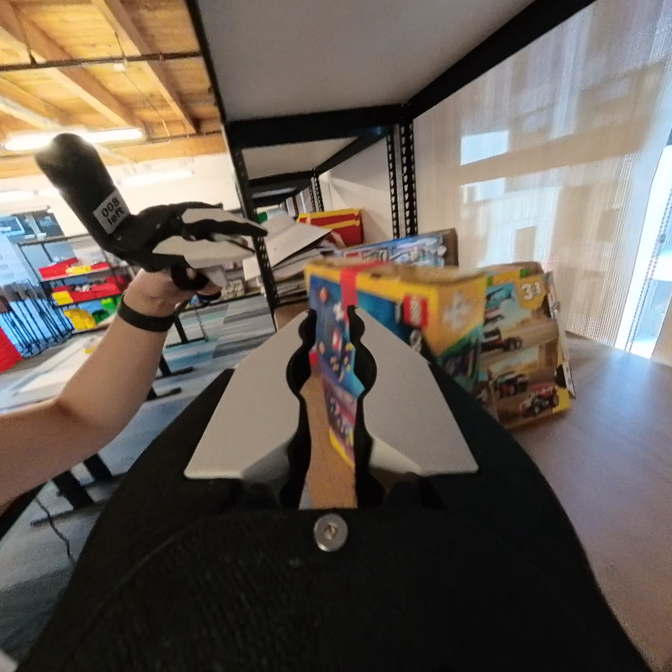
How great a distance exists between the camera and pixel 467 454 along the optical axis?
2.64 inches

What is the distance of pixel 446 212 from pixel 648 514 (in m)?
0.851

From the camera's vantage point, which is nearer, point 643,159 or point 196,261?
point 196,261

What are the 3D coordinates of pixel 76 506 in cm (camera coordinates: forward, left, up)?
(178.3, 164.4, -107.7)

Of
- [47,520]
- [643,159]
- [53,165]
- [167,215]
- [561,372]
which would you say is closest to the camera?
[53,165]

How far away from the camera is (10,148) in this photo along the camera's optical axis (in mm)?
2510

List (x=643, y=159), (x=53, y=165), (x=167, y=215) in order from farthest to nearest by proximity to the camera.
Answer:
(x=643, y=159) > (x=167, y=215) > (x=53, y=165)

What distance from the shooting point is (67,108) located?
418.6cm

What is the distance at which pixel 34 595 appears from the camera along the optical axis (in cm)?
139.2

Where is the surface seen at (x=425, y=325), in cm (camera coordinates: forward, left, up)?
(17.1, -5.4, 0.6)

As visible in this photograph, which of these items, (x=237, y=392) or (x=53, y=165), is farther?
(x=53, y=165)

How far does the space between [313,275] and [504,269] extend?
1.053 feet

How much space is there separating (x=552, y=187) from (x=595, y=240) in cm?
14.1

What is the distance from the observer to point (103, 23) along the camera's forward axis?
9.078 ft

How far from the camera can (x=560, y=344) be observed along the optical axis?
38.7 cm

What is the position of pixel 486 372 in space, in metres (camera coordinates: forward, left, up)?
(0.365, -0.195, -0.047)

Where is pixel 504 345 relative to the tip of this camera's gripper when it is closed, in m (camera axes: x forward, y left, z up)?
(0.215, -0.221, -0.026)

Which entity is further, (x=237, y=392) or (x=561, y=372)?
(x=561, y=372)

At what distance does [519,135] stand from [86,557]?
0.859 m

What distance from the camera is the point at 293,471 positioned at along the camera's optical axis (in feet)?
0.244

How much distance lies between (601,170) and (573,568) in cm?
68.9

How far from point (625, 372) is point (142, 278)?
28.43 inches

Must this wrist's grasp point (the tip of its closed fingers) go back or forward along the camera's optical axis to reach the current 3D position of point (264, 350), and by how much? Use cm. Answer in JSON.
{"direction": "back", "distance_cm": 5.0}

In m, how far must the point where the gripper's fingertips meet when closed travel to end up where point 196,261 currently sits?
0.182

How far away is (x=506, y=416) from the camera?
0.378 metres

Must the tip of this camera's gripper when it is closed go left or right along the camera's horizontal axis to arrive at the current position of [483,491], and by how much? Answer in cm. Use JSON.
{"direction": "right", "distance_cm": 3.3}

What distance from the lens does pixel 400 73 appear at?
708 mm
